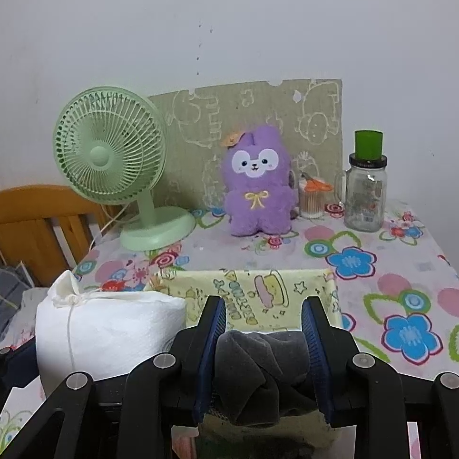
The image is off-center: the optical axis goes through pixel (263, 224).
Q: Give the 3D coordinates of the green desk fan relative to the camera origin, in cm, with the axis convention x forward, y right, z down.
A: (40.6, -24.2, -14.4)
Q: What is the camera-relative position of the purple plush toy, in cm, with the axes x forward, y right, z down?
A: (54.3, -0.4, -5.7)
